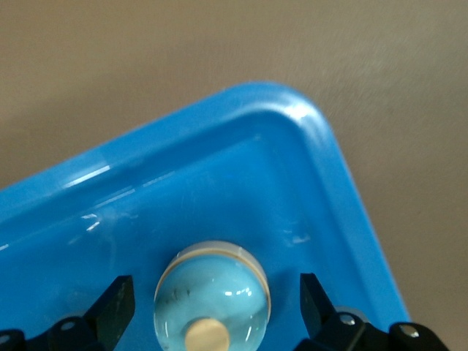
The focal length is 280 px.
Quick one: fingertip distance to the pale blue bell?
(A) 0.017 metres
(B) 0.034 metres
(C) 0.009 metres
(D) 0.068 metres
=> (B) 0.034 metres
